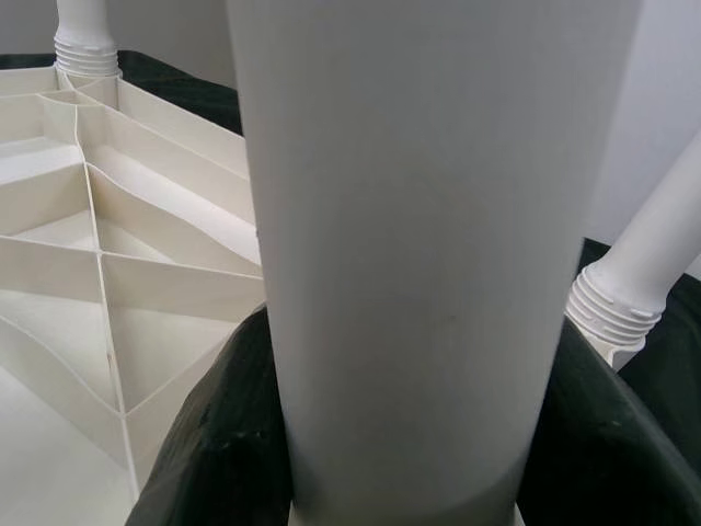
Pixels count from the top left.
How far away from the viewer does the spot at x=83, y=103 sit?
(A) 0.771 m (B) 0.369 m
B

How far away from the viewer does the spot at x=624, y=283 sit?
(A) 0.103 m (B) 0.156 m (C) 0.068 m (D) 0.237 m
D

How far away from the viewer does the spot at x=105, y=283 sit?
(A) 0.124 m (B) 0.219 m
B

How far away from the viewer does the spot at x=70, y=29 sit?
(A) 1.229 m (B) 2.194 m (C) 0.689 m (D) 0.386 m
D

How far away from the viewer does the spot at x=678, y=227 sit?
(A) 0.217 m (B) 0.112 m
A

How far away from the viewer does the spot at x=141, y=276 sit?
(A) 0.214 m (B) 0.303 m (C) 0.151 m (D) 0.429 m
A

